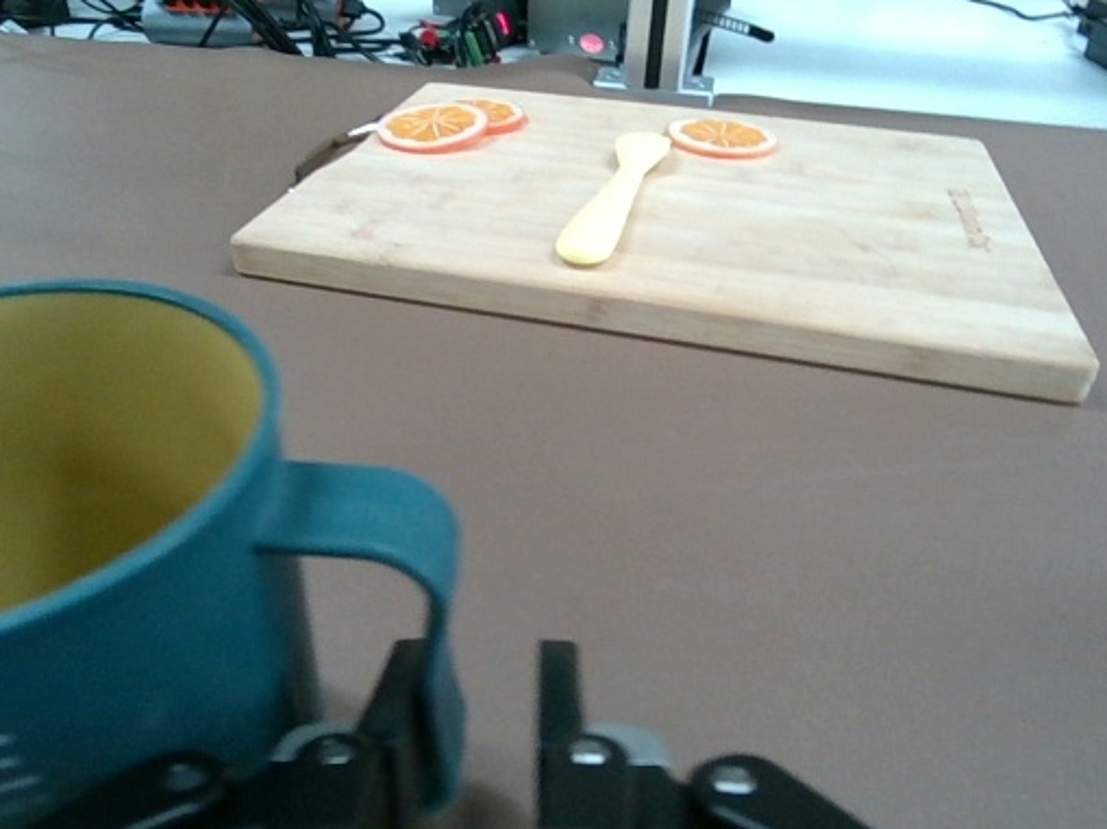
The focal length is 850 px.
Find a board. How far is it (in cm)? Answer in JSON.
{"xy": [705, 231], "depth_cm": 36.0}
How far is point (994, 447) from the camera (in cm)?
27.4
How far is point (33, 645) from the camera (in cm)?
8.7
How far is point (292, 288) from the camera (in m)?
0.345
